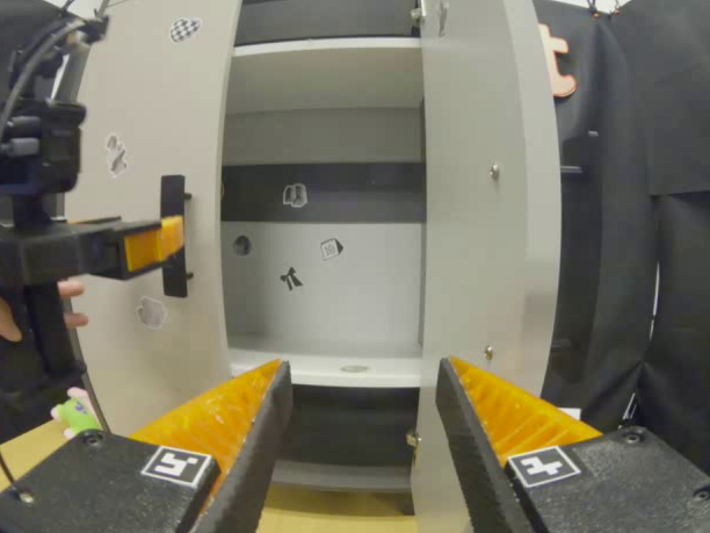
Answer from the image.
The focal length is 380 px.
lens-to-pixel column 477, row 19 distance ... 6.1 in
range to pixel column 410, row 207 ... 25.8 in
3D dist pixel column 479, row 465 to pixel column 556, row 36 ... 46.6 in
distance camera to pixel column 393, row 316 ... 27.8 in
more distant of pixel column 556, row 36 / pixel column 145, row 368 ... pixel column 556, row 36
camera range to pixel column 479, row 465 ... 3.4 in
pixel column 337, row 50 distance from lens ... 14.5 in
